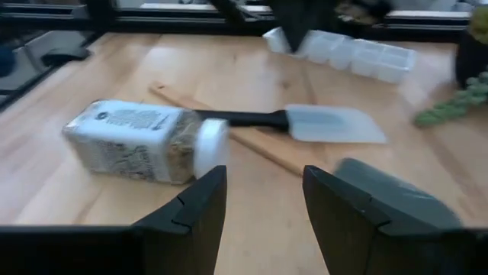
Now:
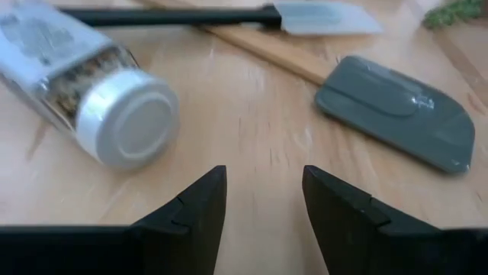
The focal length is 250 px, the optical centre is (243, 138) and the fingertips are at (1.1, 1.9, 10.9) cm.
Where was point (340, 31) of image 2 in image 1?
[347, 140]
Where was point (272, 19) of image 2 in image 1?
[281, 125]
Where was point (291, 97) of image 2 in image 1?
[291, 193]
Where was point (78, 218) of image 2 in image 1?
out of view
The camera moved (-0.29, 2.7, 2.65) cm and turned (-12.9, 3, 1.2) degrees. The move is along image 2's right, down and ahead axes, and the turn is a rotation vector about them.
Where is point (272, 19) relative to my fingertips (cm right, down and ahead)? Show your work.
Match in image 1: (281, 125)
Lens distortion: small
With the camera's turn undone = (281, 125) rotated by (12.9, -3, -1.2) degrees = (268, 66)
Shift in y = 66 - 19 = 47 px
Pixels from centre = 66 - 138 = -72 px
Depth = (focal length * move down - pixels from centre * move ahead) / shift = (250 * 2.7 - (-72) * 2.65) / 47 = (675 - (-190.8)) / 47 = 865.8 / 47 = 18.4 cm
Right of the camera = (x - centre x) * depth / focal length = (272 - 243) * 18.4 / 250 = 2.1 cm
Down from the camera = (y - centre y) * depth / focal length = (19 - 138) * 18.4 / 250 = -8.8 cm
From the fingertips = (right, down, depth) - fingertips = (2.1, -8.8, 18.4) - (1.1, 1.9, 10.9) = (1.0, -10.7, 7.5) cm
Would closing now pinch that exact spot? no
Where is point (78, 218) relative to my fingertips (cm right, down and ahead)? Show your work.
Match in image 1: out of view, so can't triangulate
Estimated depth: about 10.7 cm
Right of the camera = (x - centre x) * depth / focal length = (78 - 243) * 10.7 / 250 = -7.1 cm
Down from the camera = (y - centre y) * depth / focal length = (218 - 138) * 10.7 / 250 = 3.4 cm
From the fingertips = (right, down, depth) - fingertips = (-7.1, 3.4, 10.7) - (1.1, 1.9, 10.9) = (-8.2, 1.5, -0.2) cm
Would closing now pinch that exact spot? no
